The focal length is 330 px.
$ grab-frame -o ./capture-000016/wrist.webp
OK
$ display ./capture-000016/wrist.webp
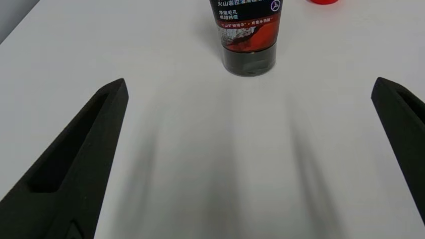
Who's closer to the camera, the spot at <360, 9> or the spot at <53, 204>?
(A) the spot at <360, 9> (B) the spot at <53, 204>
B
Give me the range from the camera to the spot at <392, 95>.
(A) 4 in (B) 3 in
A
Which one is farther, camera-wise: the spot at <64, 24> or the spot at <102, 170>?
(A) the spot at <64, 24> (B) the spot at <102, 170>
A
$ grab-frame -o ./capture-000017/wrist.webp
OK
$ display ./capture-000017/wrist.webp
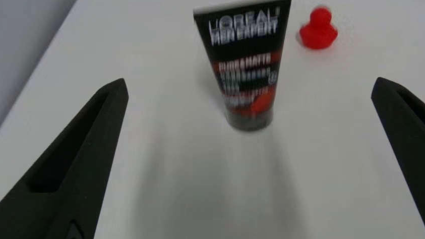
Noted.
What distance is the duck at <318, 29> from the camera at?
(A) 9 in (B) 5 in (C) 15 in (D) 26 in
C
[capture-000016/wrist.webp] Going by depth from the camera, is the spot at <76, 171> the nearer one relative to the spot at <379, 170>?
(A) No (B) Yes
B
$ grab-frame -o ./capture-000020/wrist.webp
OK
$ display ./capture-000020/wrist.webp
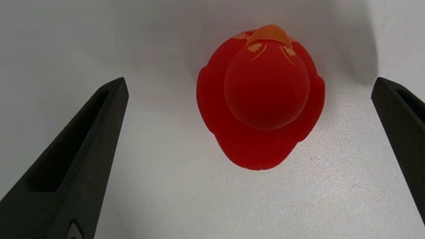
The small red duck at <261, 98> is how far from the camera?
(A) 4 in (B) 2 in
A
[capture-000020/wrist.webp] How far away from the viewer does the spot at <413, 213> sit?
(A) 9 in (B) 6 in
B
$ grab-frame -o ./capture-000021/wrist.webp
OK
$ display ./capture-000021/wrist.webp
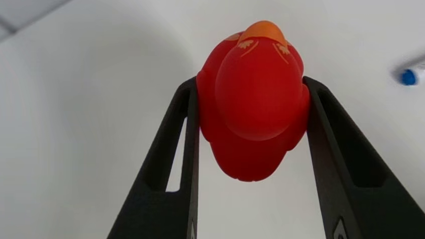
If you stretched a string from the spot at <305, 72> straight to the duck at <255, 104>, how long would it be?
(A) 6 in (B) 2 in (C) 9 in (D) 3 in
C
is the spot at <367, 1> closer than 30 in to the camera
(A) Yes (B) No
A
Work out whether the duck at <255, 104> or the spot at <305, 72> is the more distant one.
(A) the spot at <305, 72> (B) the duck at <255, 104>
A
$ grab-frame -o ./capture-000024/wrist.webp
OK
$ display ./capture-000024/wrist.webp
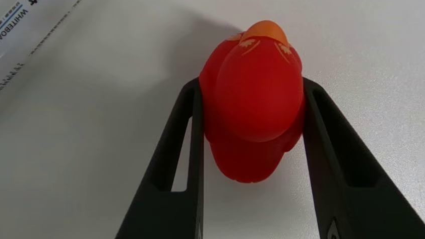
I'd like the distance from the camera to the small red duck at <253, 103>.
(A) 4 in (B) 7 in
A
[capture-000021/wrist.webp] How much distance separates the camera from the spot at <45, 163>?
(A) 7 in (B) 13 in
B
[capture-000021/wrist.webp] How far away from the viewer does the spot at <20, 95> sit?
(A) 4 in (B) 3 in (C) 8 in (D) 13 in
D
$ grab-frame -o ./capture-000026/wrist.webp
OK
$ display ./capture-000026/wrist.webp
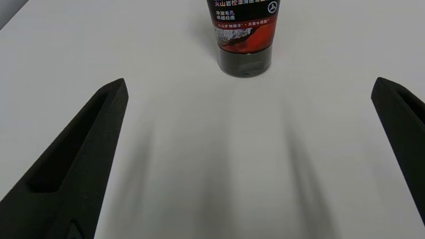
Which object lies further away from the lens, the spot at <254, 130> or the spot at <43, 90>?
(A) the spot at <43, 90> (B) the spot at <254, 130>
A
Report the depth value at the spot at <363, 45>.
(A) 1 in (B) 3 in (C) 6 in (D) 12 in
D
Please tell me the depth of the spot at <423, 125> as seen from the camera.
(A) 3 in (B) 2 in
A
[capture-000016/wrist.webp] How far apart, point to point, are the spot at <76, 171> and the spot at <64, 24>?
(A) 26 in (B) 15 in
B
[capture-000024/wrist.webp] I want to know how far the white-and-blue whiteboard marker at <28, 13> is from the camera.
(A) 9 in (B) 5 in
B
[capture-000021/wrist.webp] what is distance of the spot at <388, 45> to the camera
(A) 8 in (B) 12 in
B
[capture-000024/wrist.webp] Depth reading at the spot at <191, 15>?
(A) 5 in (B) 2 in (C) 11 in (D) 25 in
A
